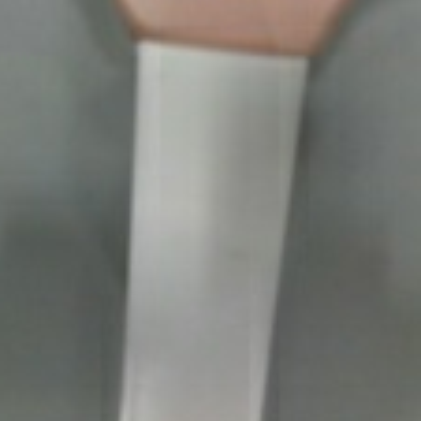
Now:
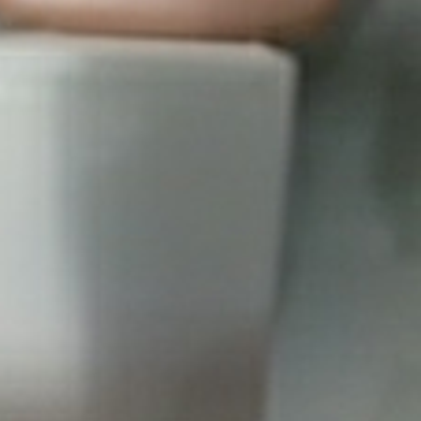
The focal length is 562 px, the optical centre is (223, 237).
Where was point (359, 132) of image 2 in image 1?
[338, 125]
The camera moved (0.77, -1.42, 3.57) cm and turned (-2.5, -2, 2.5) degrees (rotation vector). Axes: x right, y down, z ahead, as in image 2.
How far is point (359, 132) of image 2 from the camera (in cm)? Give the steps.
Match in image 1: (338, 125)
Lens distortion: small
Corrected for the turn = (338, 125) rotated by (2.5, 2, -2.5) degrees = (354, 93)
Disparity in y = 93 - 132 = -39 px
Pixels from centre = 93 - 237 = -144 px
Depth = (focal length × move down - pixels from centre × move ahead) / disparity = (562 × (-1.42) - (-144) × 3.57) / (-39) = (-798.04 - (-514.08)) / (-39) = -283.96 / (-39) = 7.3 cm
